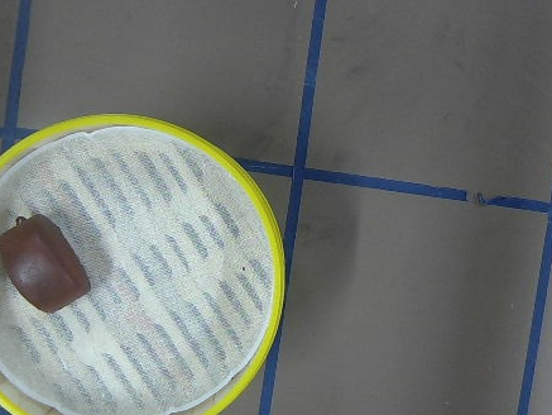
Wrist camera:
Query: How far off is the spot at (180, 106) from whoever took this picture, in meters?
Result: 0.508 m.
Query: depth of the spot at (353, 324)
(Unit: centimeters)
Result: 51.6 cm.
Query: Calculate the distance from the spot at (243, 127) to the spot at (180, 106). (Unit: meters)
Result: 0.056 m.
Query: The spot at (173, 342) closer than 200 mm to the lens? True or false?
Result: False.
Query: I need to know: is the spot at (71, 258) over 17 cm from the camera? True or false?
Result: True.
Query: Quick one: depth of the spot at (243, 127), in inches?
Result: 20.0 in.
